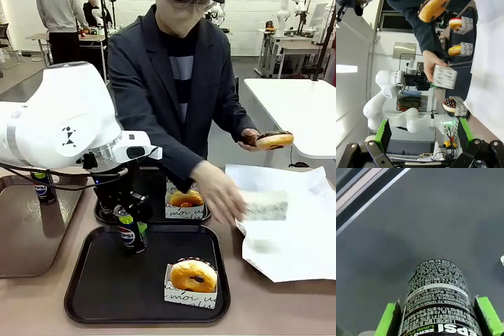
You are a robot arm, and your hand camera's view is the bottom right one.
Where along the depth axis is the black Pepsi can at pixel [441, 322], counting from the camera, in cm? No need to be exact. The depth is 10cm.
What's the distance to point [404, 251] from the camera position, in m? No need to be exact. Somewhere near 0.25m.
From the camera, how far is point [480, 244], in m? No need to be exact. 0.26m, roughly.
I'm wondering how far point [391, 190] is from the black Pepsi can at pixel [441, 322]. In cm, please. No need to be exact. 17cm or so.
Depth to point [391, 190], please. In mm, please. I'd say 232mm.
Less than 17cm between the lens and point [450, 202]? no
